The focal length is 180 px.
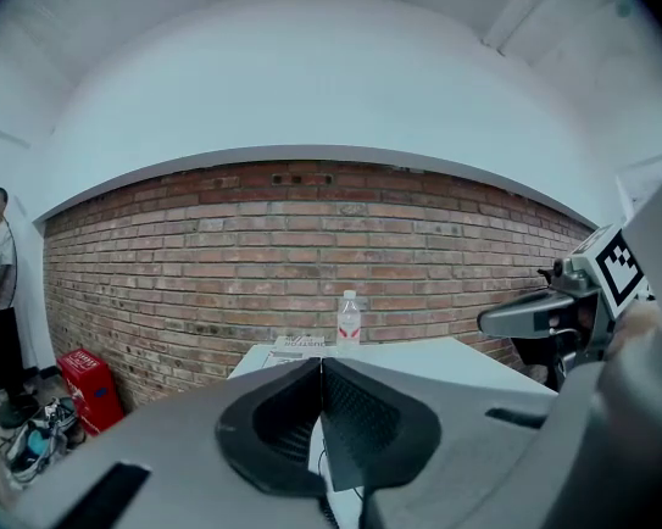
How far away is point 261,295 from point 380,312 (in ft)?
1.470

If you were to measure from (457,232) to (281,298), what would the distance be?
2.534 feet

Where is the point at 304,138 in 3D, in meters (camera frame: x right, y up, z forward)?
(-0.080, 0.404, 0.521)

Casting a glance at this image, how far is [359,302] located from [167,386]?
987 millimetres

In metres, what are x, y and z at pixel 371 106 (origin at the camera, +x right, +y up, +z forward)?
(0.151, 0.562, 0.540)

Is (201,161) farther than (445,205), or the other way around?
(445,205)

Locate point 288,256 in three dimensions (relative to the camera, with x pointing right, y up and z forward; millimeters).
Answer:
(-153, 29, 649)

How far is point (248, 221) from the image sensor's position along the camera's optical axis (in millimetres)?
640

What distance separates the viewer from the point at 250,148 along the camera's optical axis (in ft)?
1.681

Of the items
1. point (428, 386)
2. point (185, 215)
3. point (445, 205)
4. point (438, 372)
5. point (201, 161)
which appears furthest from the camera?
point (445, 205)

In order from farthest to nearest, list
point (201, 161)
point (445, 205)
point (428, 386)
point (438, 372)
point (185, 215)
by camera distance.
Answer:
point (445, 205), point (185, 215), point (201, 161), point (438, 372), point (428, 386)

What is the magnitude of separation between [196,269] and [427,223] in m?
0.934

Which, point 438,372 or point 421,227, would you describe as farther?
point 421,227

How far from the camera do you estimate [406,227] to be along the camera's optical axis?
69.0 centimetres

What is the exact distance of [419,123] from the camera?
0.554 m

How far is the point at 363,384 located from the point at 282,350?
517mm

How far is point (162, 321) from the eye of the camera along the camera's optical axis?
59.5cm

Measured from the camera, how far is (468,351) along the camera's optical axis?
543 mm

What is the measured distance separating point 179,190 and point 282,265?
0.568m

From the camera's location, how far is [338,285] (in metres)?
0.661

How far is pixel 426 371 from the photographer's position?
0.466m

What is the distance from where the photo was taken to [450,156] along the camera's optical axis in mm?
562

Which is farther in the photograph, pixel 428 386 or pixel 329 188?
pixel 329 188
